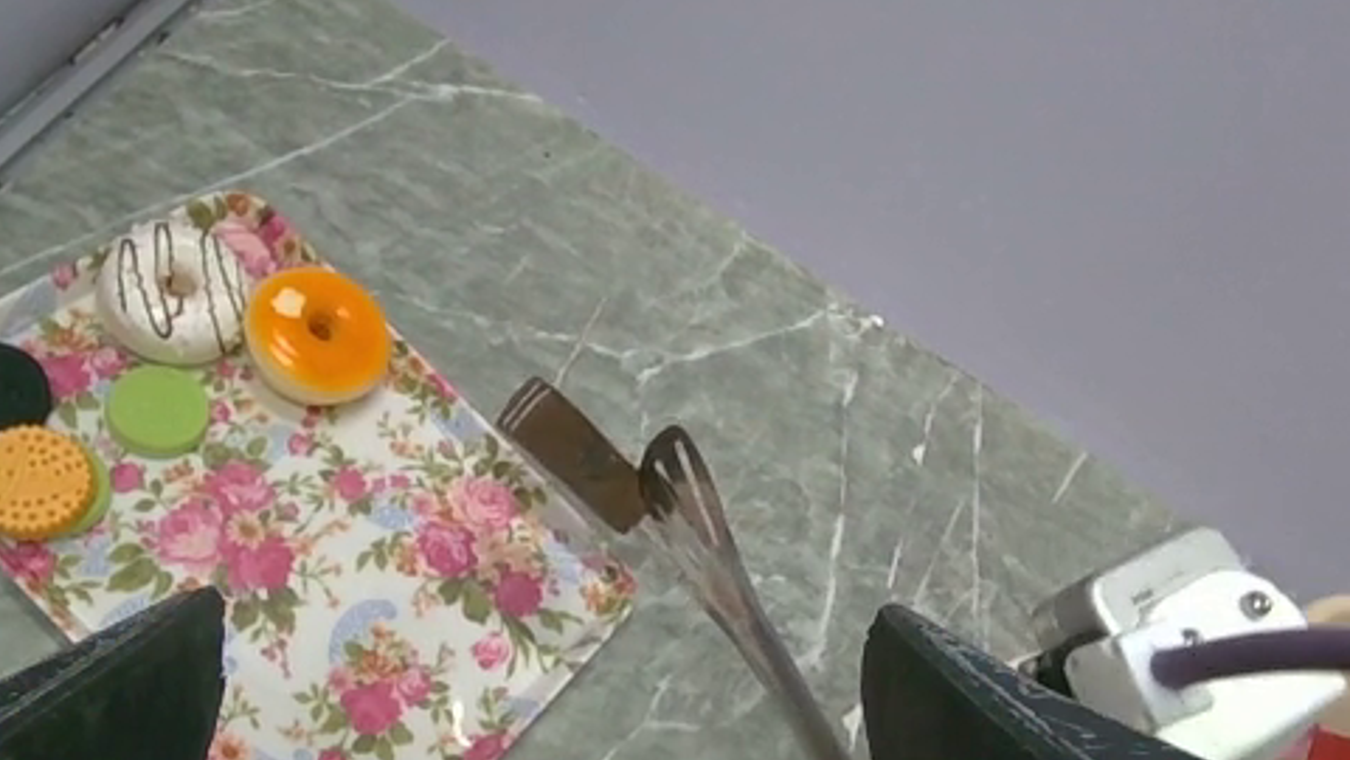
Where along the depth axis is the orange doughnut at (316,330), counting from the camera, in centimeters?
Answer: 52.9 centimeters
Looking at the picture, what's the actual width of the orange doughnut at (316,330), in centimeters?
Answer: 6.7 centimeters
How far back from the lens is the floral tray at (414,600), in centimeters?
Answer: 50.9 centimeters
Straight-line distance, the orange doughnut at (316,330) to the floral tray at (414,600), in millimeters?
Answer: 139 millimeters
